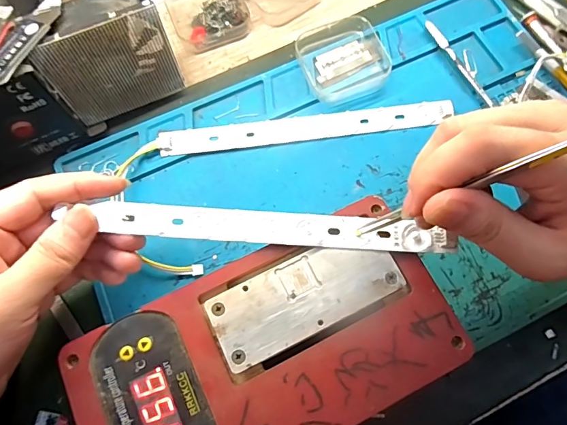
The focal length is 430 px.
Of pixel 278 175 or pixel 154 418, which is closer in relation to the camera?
pixel 154 418

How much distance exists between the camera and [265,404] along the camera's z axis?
210mm

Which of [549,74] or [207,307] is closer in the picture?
[207,307]

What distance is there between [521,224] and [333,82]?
19.4cm

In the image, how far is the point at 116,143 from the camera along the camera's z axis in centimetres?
32.9

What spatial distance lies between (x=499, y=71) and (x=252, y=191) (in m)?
0.213

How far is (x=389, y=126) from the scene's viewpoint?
31.8 centimetres

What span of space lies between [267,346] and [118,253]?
9.7 centimetres

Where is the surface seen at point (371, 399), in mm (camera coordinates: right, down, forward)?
(44, 92, 209)

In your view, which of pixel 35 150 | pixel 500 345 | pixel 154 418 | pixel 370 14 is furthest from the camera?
pixel 370 14

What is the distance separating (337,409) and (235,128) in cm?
20.4

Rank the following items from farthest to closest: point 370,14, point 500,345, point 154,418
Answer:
1. point 370,14
2. point 500,345
3. point 154,418

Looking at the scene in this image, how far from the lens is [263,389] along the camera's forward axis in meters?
0.213

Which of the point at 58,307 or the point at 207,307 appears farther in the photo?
the point at 58,307

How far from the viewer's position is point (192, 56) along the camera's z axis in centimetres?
35.5

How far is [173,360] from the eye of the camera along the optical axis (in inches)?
8.67

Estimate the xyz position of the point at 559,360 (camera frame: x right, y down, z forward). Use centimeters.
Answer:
(17.3, 9.3, 26.4)

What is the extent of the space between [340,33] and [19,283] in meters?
0.283

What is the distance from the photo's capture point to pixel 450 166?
17.4cm

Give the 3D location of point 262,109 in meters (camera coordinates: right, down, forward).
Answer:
(-0.016, -0.079, 0.326)

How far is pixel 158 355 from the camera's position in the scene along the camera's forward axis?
0.222 meters

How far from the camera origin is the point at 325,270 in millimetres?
228

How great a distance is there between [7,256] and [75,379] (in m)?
0.071
